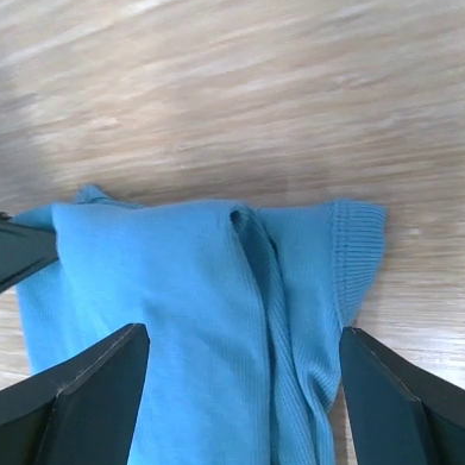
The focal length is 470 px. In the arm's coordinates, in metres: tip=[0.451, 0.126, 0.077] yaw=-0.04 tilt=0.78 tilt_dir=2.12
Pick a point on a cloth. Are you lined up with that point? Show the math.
Cloth: at (245, 293)
Where the gripper would land if lowered vertically: (291, 304)
Gap right in the picture ≈ -0.015 m
Gap up in the picture ≈ 0.005 m
Picture right, in the arm's axes = (cos(yaw), sin(yaw)) = (cos(-0.04), sin(-0.04)) = (0.999, -0.040)
Picture up, in the arm's axes = (-sin(yaw), cos(yaw)) = (0.040, 0.999)
Move = gap right * picture right + gap up * picture up = -0.015 * (0.999, -0.040) + 0.005 * (0.040, 0.999) = (-0.015, 0.006) m
New position = tip + move = (0.451, 0.126) + (-0.015, 0.006) = (0.436, 0.132) m
Distance to move = sqrt((-0.015)^2 + 0.006^2) = 0.016 m
Lined up (within 0.02 m)? 0.016 < 0.02, so yes
